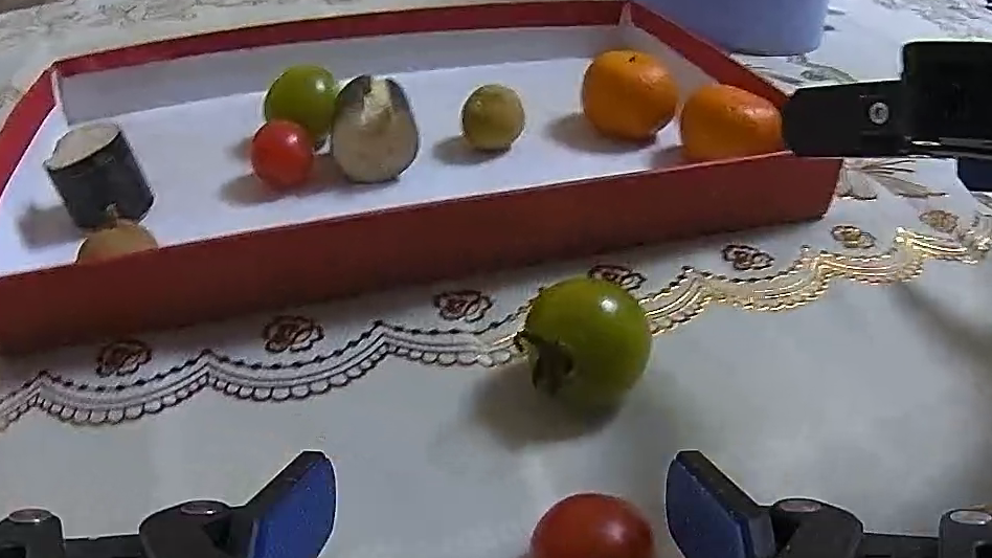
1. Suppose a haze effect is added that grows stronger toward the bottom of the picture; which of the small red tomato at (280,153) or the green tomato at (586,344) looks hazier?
the green tomato
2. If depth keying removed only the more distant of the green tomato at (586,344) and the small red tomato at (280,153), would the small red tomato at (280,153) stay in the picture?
no
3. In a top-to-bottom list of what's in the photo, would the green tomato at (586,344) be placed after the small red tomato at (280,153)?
yes
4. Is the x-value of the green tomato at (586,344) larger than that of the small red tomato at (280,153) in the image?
yes
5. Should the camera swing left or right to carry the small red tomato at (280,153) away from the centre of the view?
right
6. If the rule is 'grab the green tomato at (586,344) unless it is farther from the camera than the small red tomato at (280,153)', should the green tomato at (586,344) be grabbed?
yes
